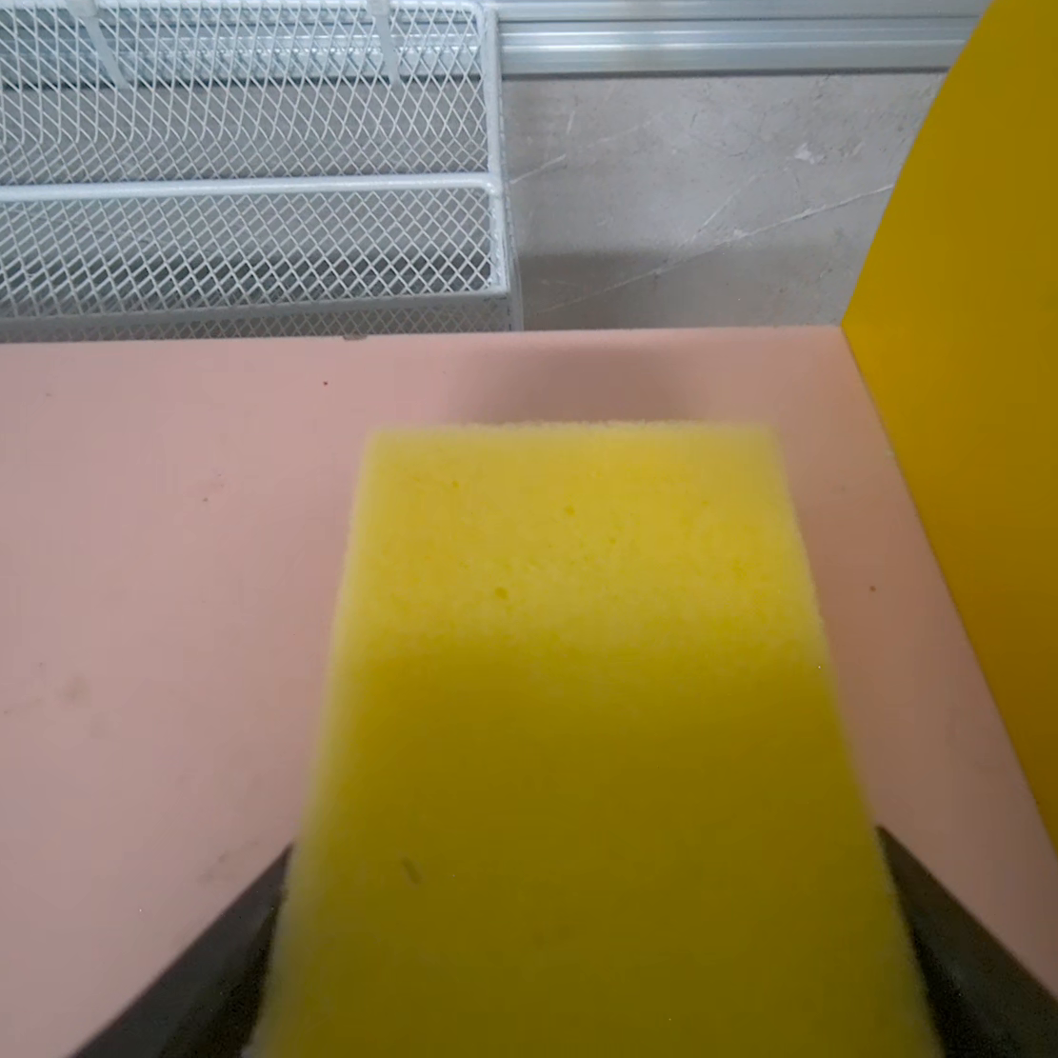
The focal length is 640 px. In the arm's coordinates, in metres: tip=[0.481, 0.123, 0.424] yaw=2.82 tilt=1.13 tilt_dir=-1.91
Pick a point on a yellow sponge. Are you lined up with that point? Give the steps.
Yellow sponge: pixel (522, 647)
Spot straight below the gripper: (590, 861)
Error right in the image ≈ -0.009 m
Error up in the image ≈ 0.019 m
Image right, in the arm's axes = (cos(yaw), sin(yaw)) = (cos(2.82), sin(2.82)) = (-0.949, 0.316)
Image up, in the arm's axes = (-sin(yaw), cos(yaw)) = (-0.316, -0.949)
Move = error right * image right + error up * image up = -0.009 * (-0.949, 0.316) + 0.019 * (-0.316, -0.949) = (0.003, -0.021) m
Target = tip + move = (0.481, 0.123) + (0.003, -0.021) = (0.484, 0.102) m
Distance to move = sqrt(0.003^2 + (-0.021)^2) = 0.021 m
Lined up (within 0.02 m)? 0.021 >= 0.02, so no
